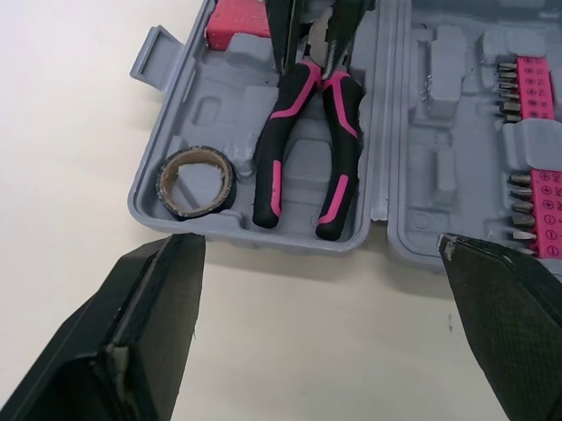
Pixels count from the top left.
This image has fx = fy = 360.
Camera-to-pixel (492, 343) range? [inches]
The distance between the camera and pixel (492, 343) comes out to 3.0 inches.
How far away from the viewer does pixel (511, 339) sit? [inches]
Pixel (511, 339) sits 2.7 inches from the camera.
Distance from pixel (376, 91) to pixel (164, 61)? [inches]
Measured in 3D, the distance from pixel (164, 61) to pixel (376, 91) is 4.9 inches.
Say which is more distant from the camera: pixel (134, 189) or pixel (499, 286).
Of pixel (134, 189) and pixel (499, 286), the more distant from the viewpoint is pixel (134, 189).
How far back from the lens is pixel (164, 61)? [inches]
The distance between the camera and pixel (164, 61) comes out to 8.2 inches.
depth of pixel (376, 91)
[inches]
Pixel (376, 91) is at a depth of 7.8 inches.
